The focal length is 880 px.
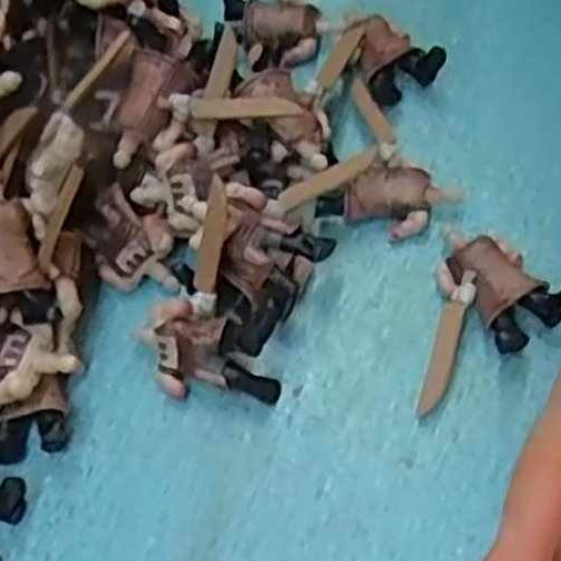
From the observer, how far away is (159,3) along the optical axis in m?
0.393

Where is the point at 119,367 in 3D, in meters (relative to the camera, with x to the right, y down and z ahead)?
(-0.064, 0.035, 0.357)

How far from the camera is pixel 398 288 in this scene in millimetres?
361

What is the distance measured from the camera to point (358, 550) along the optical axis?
0.313 meters

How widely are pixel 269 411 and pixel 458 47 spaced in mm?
200

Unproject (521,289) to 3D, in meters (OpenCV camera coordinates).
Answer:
(0.093, 0.004, 0.335)

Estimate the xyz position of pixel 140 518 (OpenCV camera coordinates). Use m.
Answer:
(-0.051, 0.086, 0.327)

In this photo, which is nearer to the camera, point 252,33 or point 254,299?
point 254,299

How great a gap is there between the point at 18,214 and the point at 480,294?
17.5 centimetres

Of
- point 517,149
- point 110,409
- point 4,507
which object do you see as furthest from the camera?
point 517,149

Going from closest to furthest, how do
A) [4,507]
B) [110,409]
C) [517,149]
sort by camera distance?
1. [4,507]
2. [110,409]
3. [517,149]

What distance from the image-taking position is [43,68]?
388 mm

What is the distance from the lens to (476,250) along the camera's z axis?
0.346 metres

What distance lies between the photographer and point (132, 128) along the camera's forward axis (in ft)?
1.175

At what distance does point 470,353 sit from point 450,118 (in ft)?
0.386

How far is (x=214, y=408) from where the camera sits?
34.3 centimetres

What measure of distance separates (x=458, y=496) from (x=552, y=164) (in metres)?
0.155

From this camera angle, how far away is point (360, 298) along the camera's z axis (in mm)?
361

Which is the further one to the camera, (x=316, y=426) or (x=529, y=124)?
(x=529, y=124)

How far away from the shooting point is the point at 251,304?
1.139 ft

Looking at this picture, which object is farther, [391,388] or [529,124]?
[529,124]

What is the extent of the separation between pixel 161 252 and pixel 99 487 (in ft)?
0.306

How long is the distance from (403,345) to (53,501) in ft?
0.472
